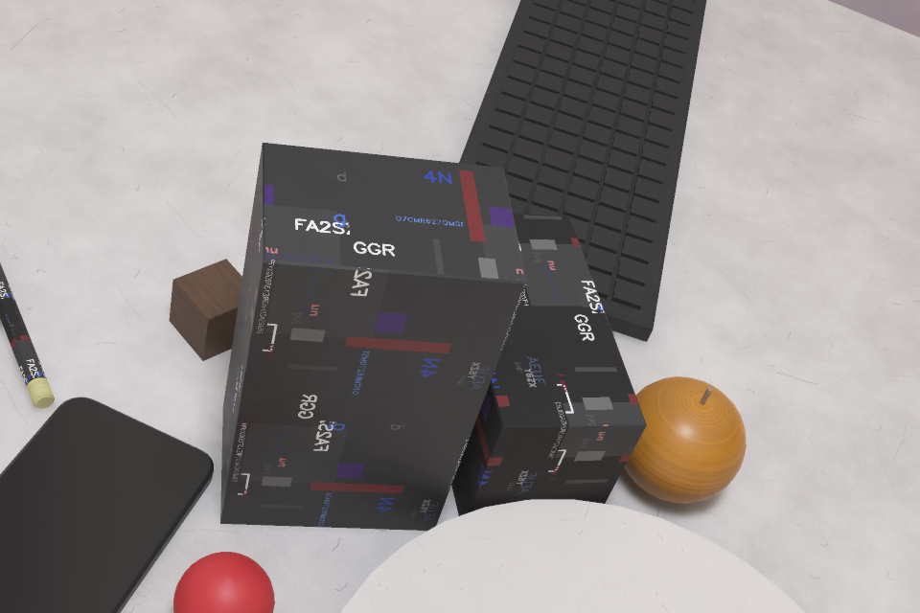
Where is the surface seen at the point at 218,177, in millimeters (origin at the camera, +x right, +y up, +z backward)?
(-135, 72, -704)

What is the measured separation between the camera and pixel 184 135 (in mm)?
722

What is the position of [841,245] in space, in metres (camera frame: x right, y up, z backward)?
(0.239, 0.038, -0.791)

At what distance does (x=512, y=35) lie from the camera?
84.5 centimetres

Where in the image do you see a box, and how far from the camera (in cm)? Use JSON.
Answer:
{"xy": [363, 336], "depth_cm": 47.1}

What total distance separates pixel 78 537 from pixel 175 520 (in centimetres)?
4.0

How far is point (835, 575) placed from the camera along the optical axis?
60.9 centimetres

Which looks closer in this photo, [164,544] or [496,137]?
[164,544]

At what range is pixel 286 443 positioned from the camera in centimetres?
51.4

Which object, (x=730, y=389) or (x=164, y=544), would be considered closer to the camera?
(x=164, y=544)

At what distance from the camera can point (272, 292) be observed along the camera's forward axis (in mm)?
449

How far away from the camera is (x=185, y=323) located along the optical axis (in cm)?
61.0

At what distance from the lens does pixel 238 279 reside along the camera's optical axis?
612mm

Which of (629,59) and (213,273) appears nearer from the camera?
(213,273)

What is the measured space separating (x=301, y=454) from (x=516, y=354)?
104 mm

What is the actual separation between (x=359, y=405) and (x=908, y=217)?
18.83 inches

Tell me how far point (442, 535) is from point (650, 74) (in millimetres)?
416

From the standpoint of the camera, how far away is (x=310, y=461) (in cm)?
52.4
